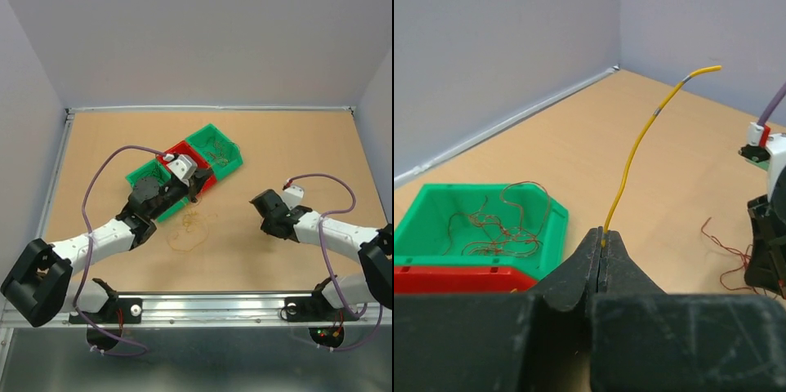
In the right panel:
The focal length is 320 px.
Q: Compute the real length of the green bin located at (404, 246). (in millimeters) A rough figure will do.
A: 187
